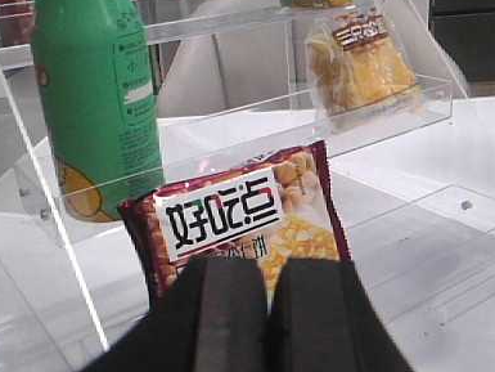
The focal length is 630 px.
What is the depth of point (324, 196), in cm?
41.4
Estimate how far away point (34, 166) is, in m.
0.354
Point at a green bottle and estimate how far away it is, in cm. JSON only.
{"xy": [91, 72], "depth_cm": 35.3}
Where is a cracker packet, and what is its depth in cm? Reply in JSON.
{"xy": [242, 220], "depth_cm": 37.4}
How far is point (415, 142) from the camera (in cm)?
77.5
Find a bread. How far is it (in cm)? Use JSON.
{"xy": [361, 66], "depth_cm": 49.4}
